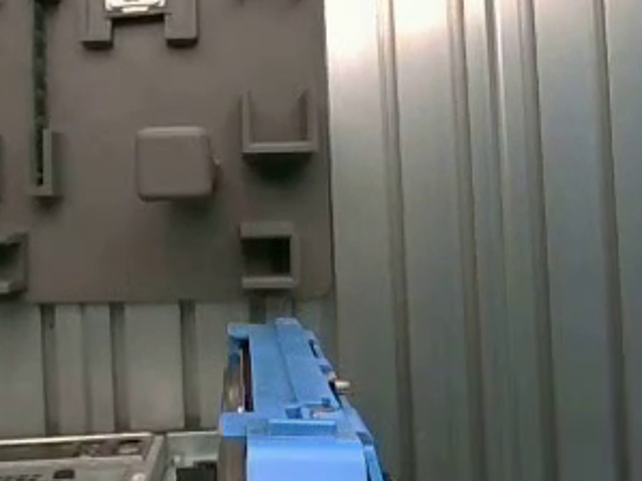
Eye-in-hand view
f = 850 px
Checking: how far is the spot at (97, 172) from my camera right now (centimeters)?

The camera is 46.3 centimeters from the spot at (97, 172).

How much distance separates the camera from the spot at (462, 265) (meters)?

Estimated at 0.491 meters.

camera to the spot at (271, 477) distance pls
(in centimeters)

Approximately 11.7 centimeters.

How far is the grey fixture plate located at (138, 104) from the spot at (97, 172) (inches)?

They're about 1.8 inches apart.

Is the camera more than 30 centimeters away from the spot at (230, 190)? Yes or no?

yes

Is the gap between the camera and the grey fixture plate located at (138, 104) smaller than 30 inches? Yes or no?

yes

